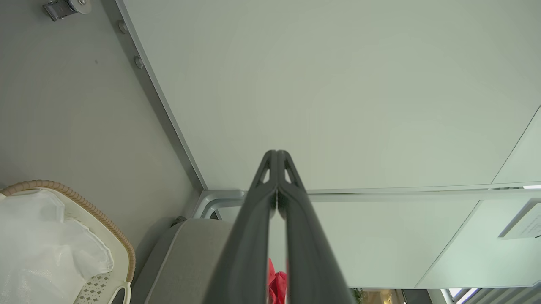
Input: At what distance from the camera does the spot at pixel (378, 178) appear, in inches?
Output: Roughly 31.4 in from the viewpoint.
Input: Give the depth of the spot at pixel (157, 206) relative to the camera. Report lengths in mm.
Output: Roughly 723 mm from the viewpoint.
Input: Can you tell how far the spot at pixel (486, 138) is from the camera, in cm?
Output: Roughly 63.9 cm from the viewpoint.
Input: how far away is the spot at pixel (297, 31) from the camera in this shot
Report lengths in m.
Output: Somewhere near 0.538 m.
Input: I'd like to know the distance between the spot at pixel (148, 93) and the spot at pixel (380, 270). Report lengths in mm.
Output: Around 1459 mm, point to point.
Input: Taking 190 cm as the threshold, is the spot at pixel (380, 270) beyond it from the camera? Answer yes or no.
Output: No
